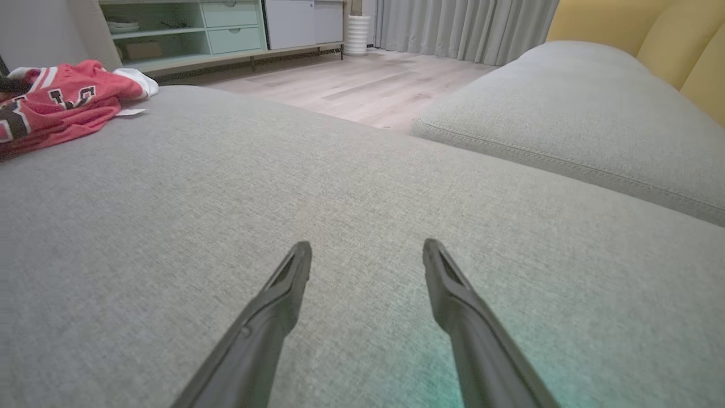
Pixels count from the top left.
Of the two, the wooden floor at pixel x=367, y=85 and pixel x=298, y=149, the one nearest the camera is pixel x=298, y=149.
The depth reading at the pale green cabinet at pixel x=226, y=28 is 179.4 centimeters.
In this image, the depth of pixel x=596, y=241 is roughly 16.3 centimeters.
